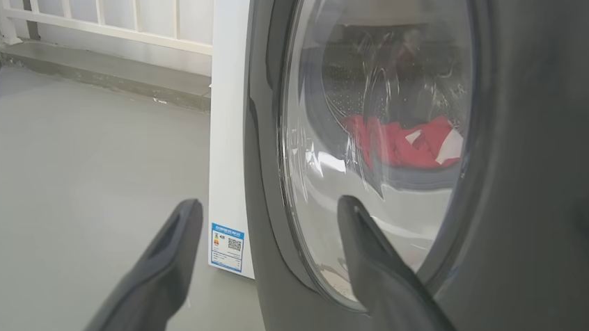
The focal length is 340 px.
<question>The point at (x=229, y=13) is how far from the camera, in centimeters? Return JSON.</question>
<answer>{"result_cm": 45}</answer>
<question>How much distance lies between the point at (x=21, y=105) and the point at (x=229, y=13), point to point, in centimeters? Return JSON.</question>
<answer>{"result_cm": 106}</answer>
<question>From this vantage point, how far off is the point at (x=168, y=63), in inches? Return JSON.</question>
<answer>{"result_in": 50}</answer>
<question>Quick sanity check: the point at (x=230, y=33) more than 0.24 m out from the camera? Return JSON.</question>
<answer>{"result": true}</answer>
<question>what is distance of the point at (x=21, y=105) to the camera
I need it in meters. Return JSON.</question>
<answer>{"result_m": 1.10}</answer>
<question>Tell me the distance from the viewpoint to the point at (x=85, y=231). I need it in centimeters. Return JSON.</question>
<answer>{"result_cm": 74}</answer>
